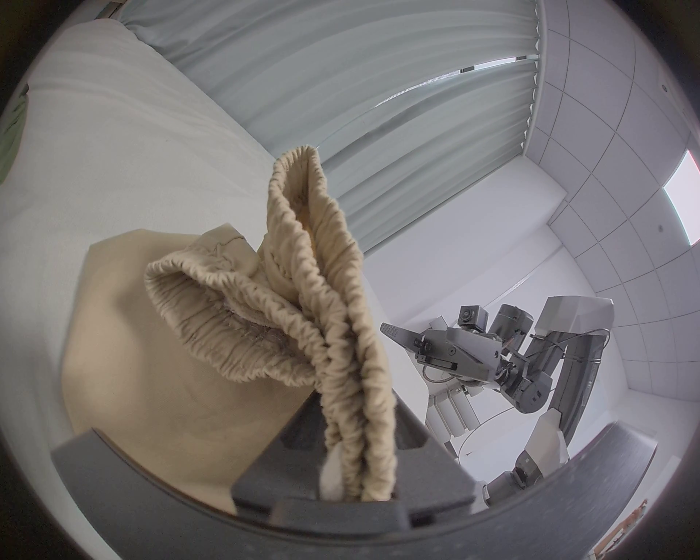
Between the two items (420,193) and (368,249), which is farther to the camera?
(368,249)

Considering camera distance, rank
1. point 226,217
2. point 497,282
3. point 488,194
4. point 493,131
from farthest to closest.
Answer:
1. point 497,282
2. point 488,194
3. point 493,131
4. point 226,217

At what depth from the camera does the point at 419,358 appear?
9.13 inches

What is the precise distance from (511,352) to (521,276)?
2777 mm

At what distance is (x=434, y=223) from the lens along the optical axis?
1981 mm

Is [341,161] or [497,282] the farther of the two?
[497,282]

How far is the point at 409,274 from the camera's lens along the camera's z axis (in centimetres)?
203.6

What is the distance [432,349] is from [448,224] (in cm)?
209.9

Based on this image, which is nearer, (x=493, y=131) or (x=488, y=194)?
(x=493, y=131)

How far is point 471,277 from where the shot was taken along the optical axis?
2200 millimetres

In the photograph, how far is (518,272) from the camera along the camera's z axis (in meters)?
2.042

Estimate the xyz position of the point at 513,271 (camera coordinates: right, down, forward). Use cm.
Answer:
(221.3, -12.1, 206.9)

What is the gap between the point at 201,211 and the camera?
23.8cm

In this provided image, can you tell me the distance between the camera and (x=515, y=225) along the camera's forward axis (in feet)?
5.532

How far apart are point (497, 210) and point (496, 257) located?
55.2cm

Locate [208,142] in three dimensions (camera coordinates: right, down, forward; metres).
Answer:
(-0.362, -0.354, 0.346)

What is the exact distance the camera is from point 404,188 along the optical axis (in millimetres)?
1585

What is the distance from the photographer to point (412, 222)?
6.755 feet

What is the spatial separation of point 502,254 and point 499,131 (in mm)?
1403

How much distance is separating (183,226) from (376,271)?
2014 millimetres

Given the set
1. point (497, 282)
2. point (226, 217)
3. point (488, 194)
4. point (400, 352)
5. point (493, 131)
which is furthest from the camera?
point (497, 282)

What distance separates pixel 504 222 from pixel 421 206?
101.0 centimetres

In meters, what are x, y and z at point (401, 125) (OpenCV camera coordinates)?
(0.346, -1.034, 1.023)
